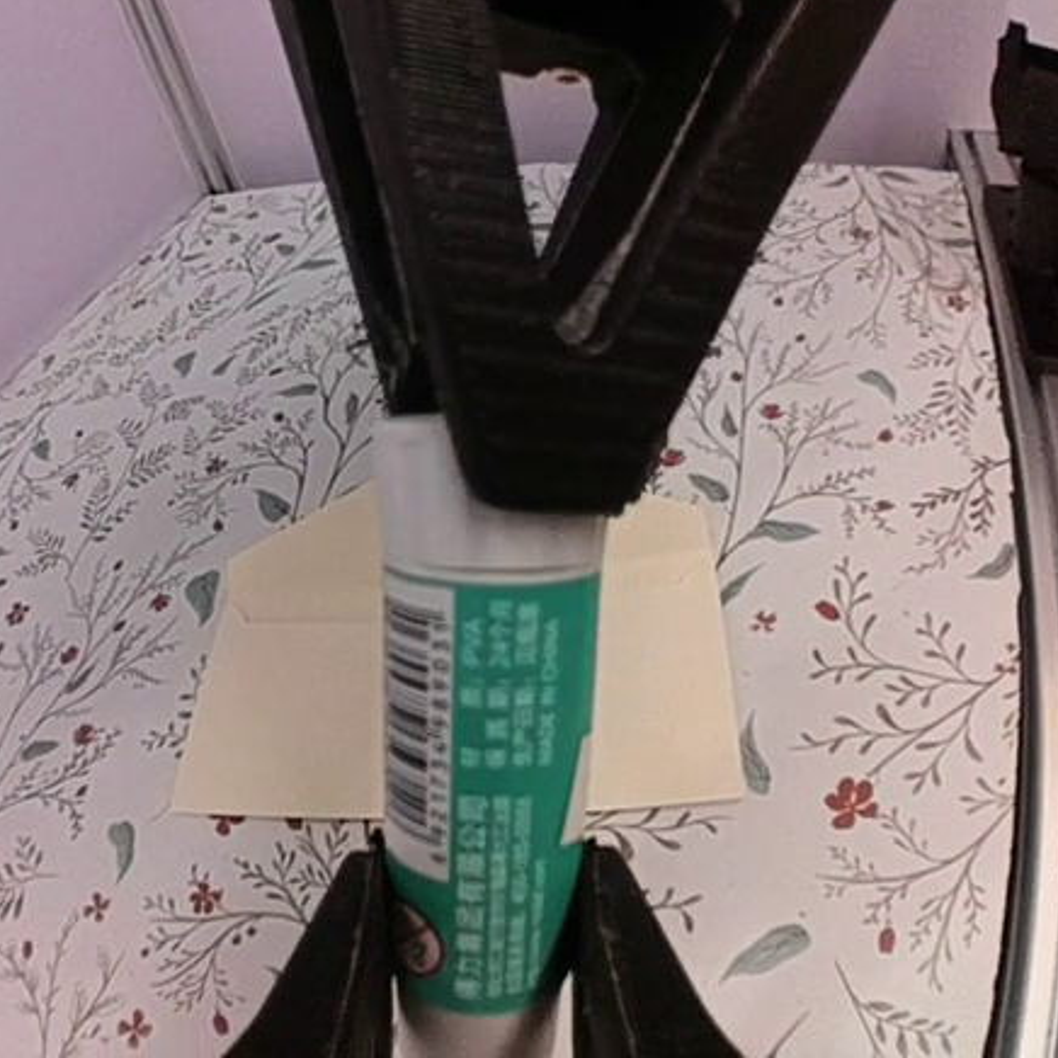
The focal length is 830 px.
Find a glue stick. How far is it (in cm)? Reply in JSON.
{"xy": [488, 586], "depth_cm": 7.2}
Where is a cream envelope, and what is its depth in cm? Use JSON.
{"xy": [287, 717], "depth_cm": 31.8}
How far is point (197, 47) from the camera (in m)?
0.749
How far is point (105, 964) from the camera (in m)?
0.252
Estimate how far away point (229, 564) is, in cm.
39.2
